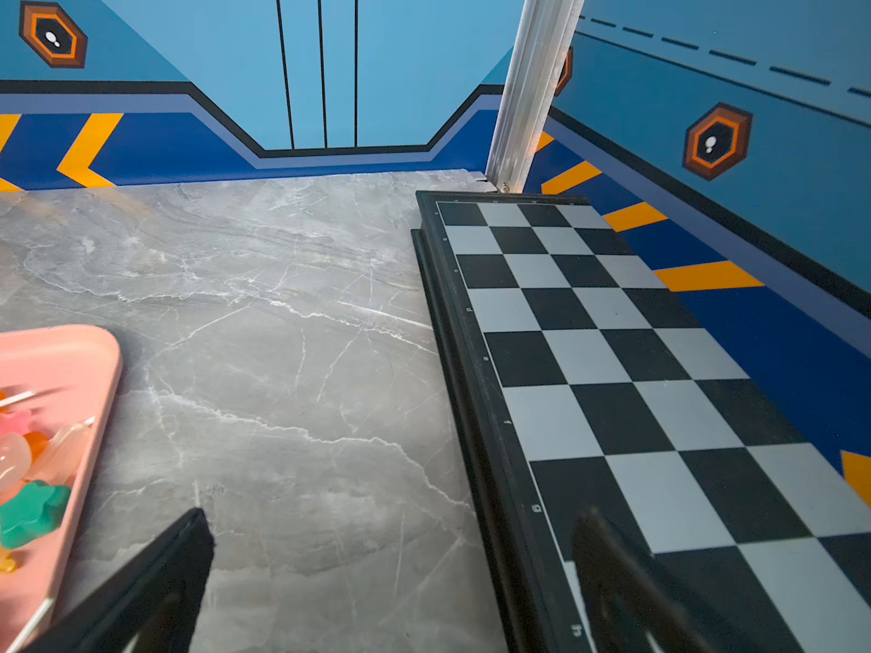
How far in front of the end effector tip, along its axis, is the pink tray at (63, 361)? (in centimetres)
11.6
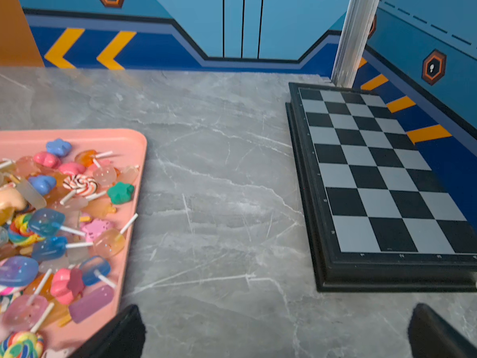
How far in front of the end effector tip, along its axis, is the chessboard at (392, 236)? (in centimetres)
12.9
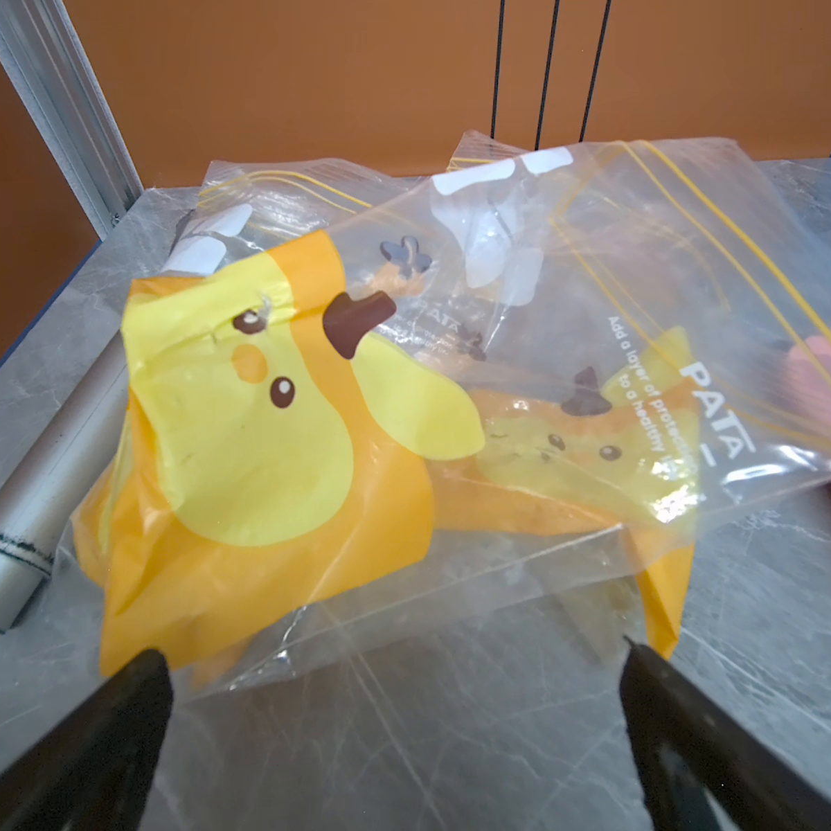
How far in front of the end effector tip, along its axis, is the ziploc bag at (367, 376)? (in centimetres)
6.2
